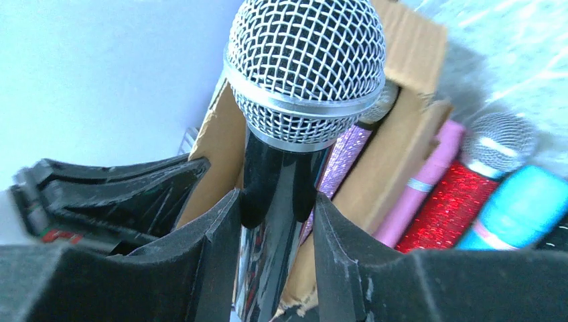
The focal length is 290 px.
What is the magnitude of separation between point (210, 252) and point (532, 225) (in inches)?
10.02

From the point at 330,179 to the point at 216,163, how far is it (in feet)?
0.41

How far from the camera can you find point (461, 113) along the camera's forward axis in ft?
0.93

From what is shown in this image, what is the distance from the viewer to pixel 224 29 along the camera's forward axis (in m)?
0.50

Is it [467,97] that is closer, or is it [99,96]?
[467,97]

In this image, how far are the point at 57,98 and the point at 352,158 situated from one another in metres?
0.41

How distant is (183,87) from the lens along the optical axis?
523mm

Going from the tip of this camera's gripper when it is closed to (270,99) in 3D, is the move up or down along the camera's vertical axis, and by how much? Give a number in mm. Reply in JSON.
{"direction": "up", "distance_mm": 36}

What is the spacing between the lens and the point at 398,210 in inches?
11.42

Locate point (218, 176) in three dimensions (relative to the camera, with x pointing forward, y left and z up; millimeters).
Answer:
(303, 74, -18)

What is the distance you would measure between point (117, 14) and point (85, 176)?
11.29 inches

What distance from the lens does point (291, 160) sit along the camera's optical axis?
109 mm

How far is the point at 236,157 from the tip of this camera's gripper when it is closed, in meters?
0.17

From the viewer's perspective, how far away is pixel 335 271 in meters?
0.07

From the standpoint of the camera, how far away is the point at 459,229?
0.859 ft

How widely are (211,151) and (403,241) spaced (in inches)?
8.29

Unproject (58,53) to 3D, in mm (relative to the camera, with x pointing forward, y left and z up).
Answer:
(371, 298, 137)

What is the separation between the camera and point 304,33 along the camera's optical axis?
0.262 ft

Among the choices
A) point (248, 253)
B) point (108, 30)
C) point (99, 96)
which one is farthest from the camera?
point (99, 96)

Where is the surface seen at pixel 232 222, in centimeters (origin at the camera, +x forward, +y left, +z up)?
(11.4, 2.2, -2.5)

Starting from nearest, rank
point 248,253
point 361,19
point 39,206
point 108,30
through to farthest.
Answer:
point 361,19, point 248,253, point 39,206, point 108,30

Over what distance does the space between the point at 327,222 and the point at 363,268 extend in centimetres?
5.2

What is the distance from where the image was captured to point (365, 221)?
25.1cm

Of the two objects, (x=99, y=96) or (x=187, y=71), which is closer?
(x=99, y=96)

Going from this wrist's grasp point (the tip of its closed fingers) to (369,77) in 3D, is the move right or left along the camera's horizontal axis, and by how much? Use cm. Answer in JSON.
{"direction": "right", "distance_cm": 3.0}

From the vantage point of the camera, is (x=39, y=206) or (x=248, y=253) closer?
(x=248, y=253)

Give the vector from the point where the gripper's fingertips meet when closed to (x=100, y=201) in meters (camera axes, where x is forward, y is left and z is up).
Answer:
(0.045, 0.121, -0.010)
